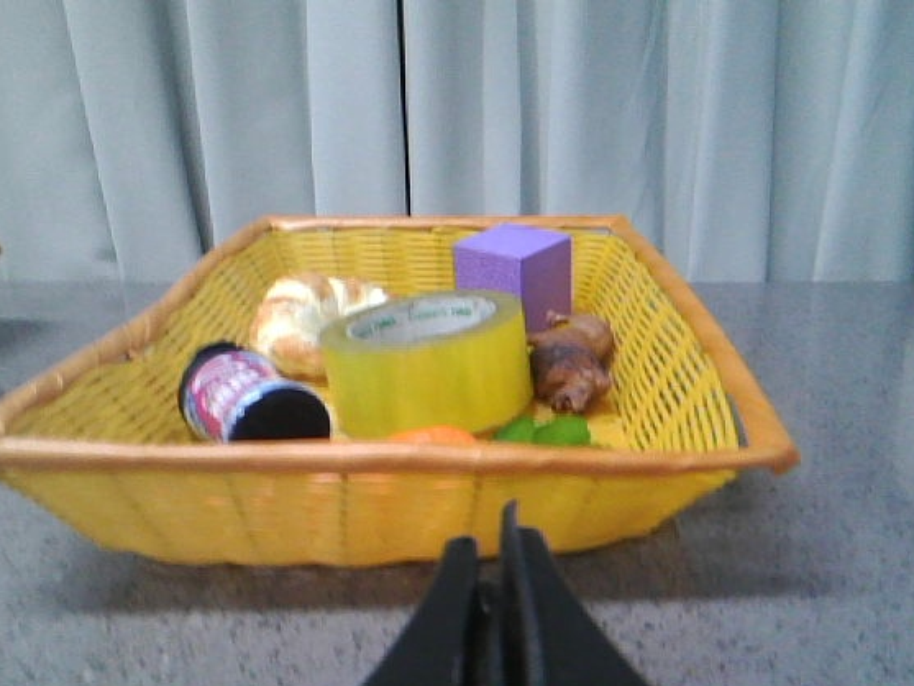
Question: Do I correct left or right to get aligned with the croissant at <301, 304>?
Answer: Left.

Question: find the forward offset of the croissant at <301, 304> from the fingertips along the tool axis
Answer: 0.381 m.

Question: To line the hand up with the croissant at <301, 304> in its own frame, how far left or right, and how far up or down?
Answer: Left 0.116 m, then down 0.063 m.

